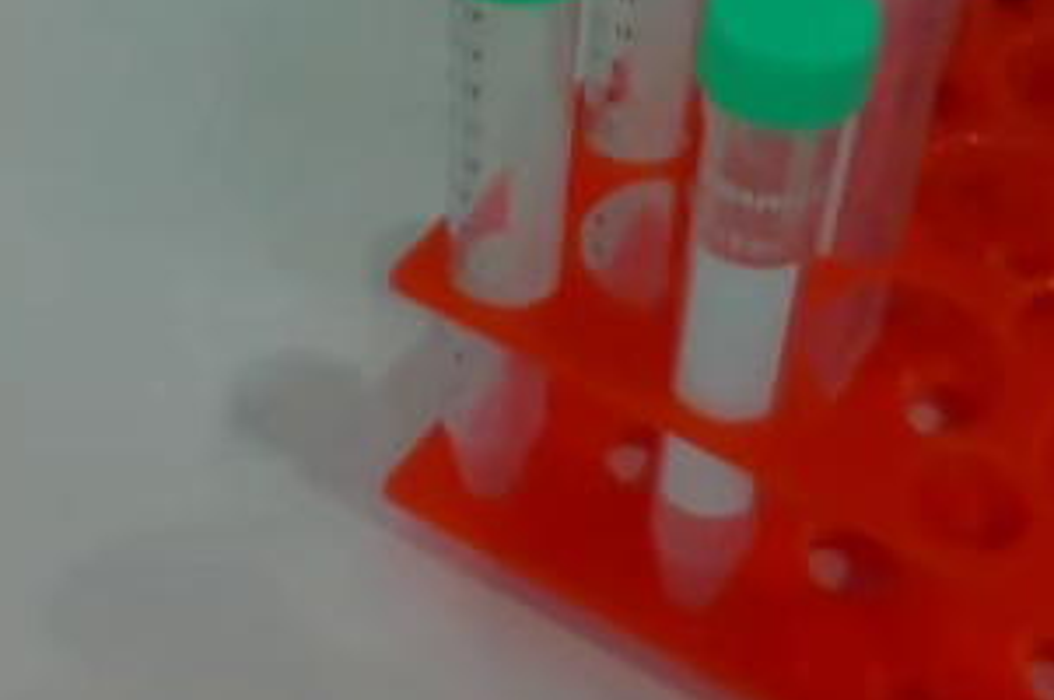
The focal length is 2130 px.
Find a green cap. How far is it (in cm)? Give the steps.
Pixel: (793, 22)
Endpoints: (705, 24), (876, 58)
Apparent size = sqrt((876 - 705)^2 + (58 - 24)^2) = 174 px
Actual size ≈ 2.0 cm
Depth = focal length * actual size / apparent size = 2130 * 2.0 / 174 = 24.5 cm
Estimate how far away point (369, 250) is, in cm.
36.1
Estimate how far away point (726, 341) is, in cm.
26.8
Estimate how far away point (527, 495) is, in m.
0.318
